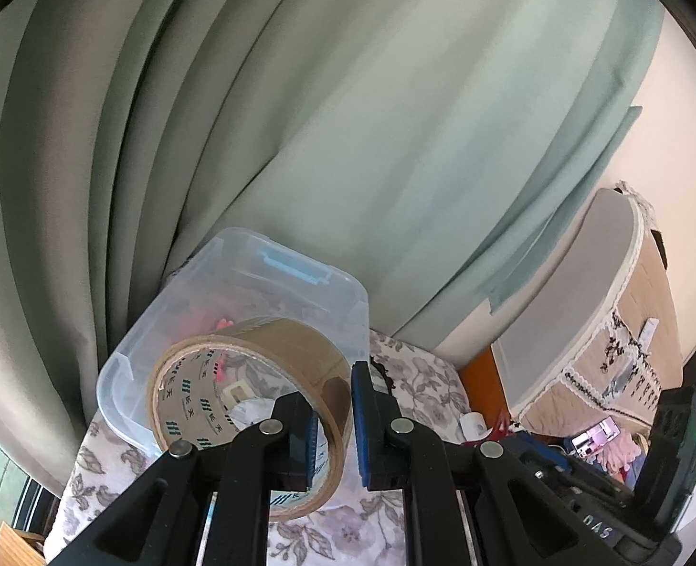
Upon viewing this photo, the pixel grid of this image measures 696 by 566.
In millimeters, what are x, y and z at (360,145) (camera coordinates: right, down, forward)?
(17, -177, 351)

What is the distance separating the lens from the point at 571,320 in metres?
0.43

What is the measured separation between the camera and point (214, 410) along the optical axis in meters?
0.13

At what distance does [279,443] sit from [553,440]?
87.1 cm

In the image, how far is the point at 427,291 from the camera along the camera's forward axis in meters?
0.53

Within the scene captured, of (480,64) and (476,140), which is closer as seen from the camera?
(480,64)

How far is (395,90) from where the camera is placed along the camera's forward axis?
30.2 centimetres

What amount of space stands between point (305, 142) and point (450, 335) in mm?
527

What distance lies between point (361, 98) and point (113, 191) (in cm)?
31.5

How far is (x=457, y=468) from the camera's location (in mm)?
65

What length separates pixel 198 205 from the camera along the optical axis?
0.41m

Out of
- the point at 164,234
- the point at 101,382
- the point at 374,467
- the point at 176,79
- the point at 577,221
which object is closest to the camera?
the point at 374,467

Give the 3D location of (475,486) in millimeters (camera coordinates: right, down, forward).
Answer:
(36, 55, 61)

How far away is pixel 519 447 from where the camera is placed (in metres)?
0.15

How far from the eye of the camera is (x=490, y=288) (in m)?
0.54

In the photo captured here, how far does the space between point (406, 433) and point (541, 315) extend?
58.0cm

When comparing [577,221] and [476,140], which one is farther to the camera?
[577,221]

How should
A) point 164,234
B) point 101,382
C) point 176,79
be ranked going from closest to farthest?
point 101,382 < point 176,79 < point 164,234

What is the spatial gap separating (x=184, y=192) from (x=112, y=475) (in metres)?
0.40

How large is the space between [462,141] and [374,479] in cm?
43.8

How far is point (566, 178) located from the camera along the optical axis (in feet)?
1.23

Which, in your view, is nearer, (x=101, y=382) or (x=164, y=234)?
(x=101, y=382)

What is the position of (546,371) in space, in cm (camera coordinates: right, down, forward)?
(37.8, 16.2, 44.6)
